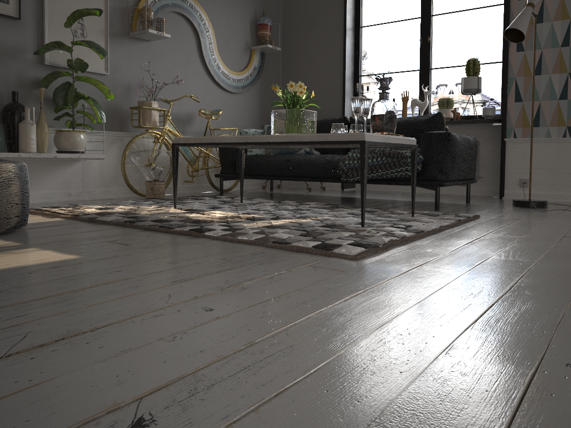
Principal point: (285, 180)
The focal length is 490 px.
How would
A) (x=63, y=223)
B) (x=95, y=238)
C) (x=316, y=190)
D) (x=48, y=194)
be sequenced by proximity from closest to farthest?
(x=95, y=238)
(x=63, y=223)
(x=48, y=194)
(x=316, y=190)

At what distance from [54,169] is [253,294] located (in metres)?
3.23

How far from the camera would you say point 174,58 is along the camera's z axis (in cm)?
498

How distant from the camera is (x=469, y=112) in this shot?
1378 inches

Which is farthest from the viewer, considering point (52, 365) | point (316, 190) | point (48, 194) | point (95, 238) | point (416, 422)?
point (316, 190)

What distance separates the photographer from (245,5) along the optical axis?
19.1ft

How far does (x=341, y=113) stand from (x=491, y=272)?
4.45 meters

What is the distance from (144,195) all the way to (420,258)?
318cm

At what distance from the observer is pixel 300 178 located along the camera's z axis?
427cm

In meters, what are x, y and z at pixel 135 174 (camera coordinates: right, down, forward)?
(-1.41, -0.06, 4.64)

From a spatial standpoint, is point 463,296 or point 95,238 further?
point 95,238

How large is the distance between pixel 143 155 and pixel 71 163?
2.00 ft

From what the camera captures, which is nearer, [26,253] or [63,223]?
[26,253]

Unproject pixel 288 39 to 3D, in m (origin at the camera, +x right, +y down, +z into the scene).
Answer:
(0.03, -1.81, 6.36)

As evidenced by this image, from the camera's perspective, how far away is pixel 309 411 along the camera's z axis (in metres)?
0.72

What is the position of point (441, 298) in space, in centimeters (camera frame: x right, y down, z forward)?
(42, 32, 132)

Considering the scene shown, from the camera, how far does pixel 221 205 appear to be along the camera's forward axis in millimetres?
3623

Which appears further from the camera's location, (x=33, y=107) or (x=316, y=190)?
(x=316, y=190)

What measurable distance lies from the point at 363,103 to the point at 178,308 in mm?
2035

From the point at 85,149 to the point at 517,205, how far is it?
362cm

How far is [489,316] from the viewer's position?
117cm

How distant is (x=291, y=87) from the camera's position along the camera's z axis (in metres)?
3.10

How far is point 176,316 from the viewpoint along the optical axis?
3.72 ft
